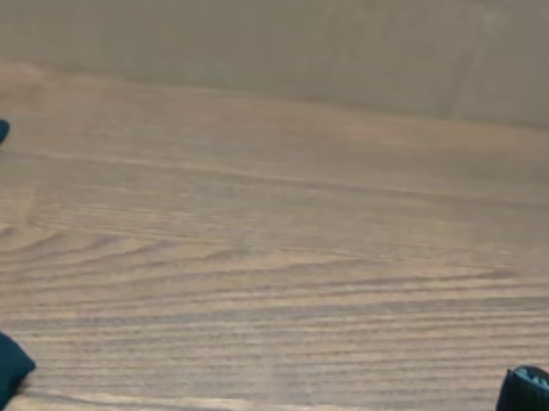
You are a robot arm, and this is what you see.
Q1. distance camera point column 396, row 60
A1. It's roughly 63.8cm from the lens.

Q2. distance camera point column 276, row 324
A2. It's roughly 36.6cm from the lens.

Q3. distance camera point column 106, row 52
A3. It's roughly 58.0cm from the lens.

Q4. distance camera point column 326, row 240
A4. It's roughly 44.5cm from the lens.

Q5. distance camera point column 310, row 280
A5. It's roughly 40.6cm from the lens.

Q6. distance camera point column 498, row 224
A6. It's roughly 52.0cm from the lens.

